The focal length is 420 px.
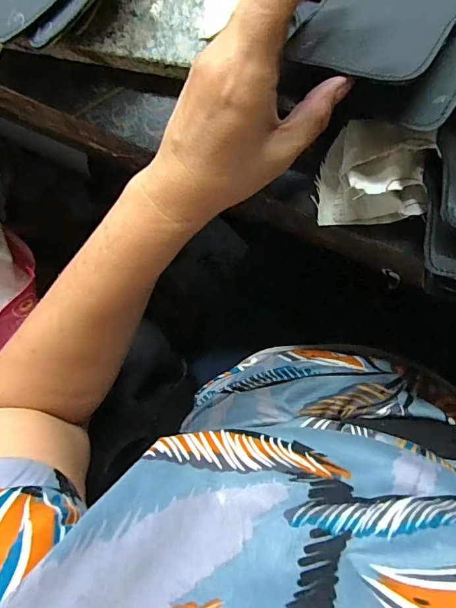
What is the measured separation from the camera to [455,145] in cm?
23.8

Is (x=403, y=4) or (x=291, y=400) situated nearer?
(x=403, y=4)

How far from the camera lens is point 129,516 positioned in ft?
0.654

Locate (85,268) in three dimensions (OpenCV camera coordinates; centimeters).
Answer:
(-8.9, -2.3, 26.2)

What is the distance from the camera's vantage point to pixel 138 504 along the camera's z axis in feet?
0.677

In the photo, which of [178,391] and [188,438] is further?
[178,391]

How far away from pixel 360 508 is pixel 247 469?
64 millimetres

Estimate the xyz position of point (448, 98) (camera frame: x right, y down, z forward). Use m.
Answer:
(0.114, -0.107, 0.208)

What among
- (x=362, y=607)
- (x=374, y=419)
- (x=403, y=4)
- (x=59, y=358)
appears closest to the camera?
(x=362, y=607)

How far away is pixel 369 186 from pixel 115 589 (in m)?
0.233

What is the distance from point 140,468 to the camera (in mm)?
226

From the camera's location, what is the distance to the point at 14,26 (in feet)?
0.858

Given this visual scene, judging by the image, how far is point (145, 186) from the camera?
0.240m

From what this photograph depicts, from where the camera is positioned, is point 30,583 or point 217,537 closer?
point 30,583

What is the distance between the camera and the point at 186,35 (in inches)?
10.67

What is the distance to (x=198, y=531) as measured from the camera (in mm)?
208

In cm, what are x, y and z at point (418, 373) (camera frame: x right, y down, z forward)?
(16.2, 5.8, 35.9)

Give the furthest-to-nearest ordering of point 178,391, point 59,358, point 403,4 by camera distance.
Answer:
point 178,391 → point 59,358 → point 403,4

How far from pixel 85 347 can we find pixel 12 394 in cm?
5.4

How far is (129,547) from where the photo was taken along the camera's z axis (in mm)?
189

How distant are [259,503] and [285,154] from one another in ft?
0.609

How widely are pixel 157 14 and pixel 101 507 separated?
0.298 meters

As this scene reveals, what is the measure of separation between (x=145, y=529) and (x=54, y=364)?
0.123m
